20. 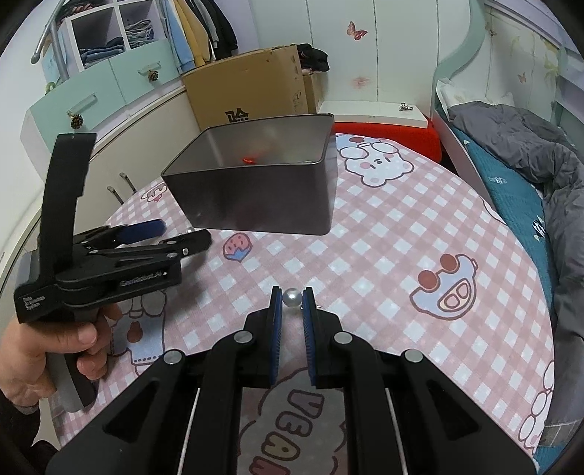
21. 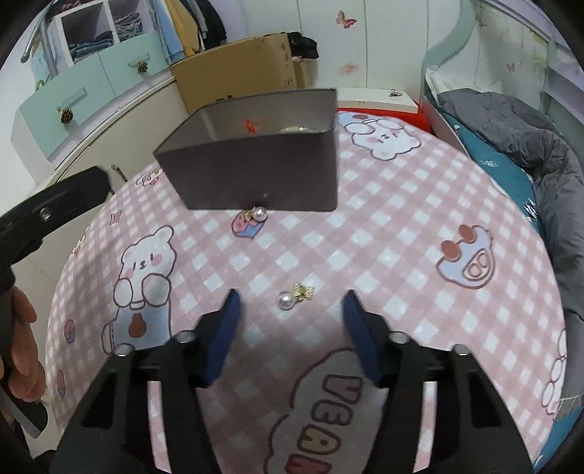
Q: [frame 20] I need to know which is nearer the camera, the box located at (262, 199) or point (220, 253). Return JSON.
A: {"answer": "box located at (262, 199)"}
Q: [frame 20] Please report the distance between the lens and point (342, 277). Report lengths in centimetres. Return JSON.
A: {"answer_cm": 16.0}
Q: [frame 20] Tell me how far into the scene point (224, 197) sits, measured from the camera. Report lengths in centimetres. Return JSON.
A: {"answer_cm": 17.2}
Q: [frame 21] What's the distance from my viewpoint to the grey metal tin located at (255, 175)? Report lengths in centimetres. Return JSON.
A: {"answer_cm": 15.4}
